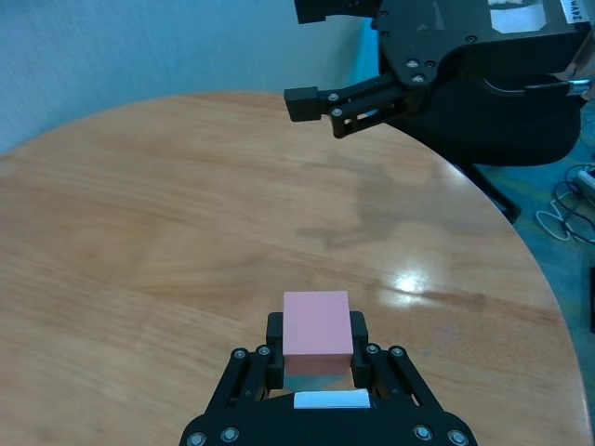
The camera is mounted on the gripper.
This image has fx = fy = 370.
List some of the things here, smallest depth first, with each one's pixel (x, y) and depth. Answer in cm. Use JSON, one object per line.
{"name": "black chair", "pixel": [468, 124], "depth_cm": 98.4}
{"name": "white power strip", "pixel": [585, 179], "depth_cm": 134.0}

